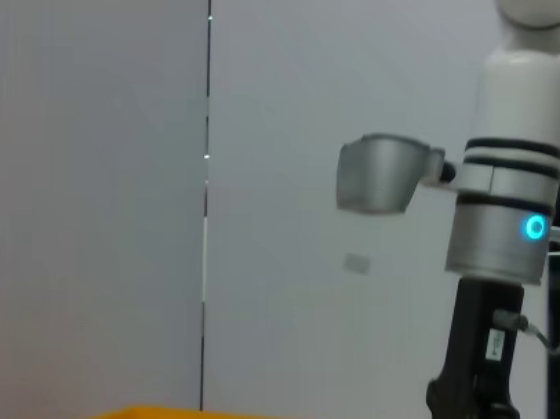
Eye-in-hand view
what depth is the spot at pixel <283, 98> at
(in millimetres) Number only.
1015
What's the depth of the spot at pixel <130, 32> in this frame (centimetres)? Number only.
88.0
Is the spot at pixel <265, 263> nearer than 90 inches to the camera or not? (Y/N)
Y
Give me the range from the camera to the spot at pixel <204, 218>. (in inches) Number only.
40.8
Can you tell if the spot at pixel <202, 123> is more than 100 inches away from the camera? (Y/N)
N
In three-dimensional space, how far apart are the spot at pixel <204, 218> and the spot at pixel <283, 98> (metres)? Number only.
0.175
